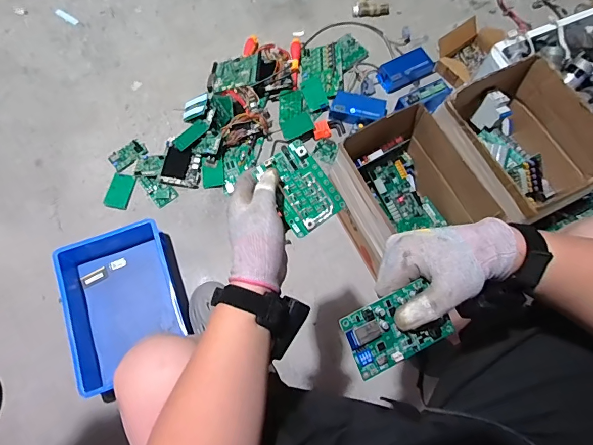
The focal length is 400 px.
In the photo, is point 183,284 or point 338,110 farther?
point 338,110

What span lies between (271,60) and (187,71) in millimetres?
259

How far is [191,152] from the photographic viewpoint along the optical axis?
1122 millimetres

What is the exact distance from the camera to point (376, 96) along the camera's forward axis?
1.23 metres

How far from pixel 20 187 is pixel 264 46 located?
815mm

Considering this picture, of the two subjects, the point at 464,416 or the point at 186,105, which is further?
the point at 186,105

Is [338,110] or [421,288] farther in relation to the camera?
[338,110]

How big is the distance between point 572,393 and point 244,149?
2.997ft

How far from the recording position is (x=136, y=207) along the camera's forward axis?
1.08 meters

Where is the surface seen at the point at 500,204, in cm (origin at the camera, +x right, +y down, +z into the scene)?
(40.9, -3.7, 82.6)

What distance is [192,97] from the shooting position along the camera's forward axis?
120.4 centimetres

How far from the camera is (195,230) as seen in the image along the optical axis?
1.08 metres

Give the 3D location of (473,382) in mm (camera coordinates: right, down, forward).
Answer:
(233, 210, 538)

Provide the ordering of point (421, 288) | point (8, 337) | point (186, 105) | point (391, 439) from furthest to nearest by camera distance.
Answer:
point (186, 105)
point (8, 337)
point (391, 439)
point (421, 288)

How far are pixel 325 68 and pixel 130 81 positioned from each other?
600 mm

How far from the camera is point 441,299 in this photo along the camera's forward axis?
13.48 inches

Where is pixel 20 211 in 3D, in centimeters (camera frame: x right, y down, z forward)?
(-75.9, -3.1, 108.6)

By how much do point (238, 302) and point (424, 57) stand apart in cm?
109.8

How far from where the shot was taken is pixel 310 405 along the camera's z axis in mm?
576

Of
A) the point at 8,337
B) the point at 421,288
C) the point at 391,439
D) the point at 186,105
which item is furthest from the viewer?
the point at 186,105

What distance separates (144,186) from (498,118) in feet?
2.96

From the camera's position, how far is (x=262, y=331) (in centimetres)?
41.7

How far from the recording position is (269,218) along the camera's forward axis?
426mm
